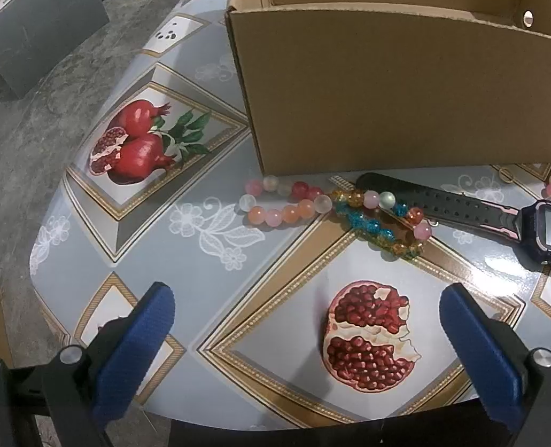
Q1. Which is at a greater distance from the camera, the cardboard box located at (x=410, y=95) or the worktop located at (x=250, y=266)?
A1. worktop

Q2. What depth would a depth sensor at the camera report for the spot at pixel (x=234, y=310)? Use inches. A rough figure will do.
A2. 6

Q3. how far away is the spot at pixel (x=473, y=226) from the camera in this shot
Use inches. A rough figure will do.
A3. 6

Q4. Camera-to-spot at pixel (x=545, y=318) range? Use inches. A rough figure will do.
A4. 5

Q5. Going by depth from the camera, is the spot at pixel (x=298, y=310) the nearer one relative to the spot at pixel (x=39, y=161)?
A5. Yes.

